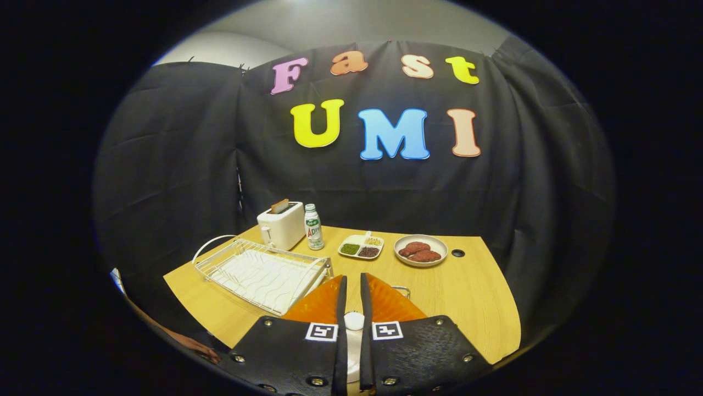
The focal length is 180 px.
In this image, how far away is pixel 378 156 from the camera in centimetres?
83.8

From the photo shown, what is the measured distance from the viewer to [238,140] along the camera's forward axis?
937 millimetres

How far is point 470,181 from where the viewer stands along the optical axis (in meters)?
0.778

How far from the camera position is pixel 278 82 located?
30.78 inches

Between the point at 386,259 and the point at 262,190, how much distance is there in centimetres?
86.1

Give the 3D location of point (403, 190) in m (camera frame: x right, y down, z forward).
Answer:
(0.234, -0.086, 0.867)

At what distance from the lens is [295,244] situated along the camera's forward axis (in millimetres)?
685

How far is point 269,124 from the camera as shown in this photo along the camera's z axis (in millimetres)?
876

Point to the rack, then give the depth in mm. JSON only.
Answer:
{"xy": [257, 272], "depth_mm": 493}

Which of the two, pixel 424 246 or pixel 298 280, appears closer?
pixel 298 280

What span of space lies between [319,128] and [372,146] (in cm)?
29.3

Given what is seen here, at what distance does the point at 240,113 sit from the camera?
2.867ft

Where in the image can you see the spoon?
(353, 330)

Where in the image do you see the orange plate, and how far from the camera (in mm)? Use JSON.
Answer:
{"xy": [392, 302], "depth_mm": 91}

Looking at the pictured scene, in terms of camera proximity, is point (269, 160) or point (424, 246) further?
point (269, 160)

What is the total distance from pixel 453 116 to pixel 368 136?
0.455m

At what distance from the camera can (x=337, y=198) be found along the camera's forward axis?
946mm

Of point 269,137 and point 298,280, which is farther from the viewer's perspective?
point 269,137

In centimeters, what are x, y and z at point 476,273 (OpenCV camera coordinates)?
(39.4, 25.5, 45.5)

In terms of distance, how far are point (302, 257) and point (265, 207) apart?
698 millimetres
